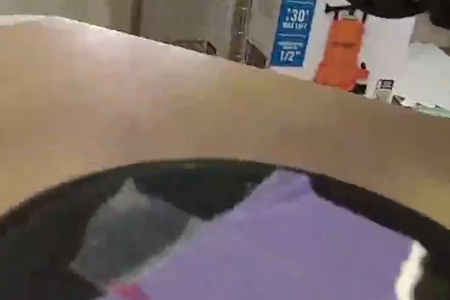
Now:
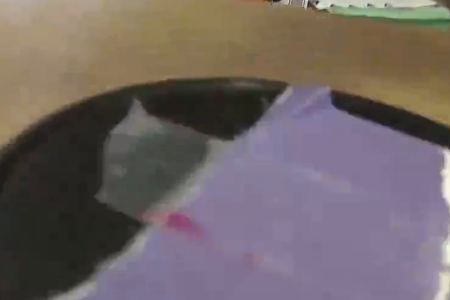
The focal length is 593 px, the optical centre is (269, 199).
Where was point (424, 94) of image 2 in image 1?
out of view
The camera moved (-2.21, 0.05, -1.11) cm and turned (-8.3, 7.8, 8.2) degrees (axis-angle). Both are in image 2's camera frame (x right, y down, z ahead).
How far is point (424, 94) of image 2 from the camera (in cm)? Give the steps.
Same point in image 1: out of view, so can't triangulate
Estimated depth ~ 30.6 cm
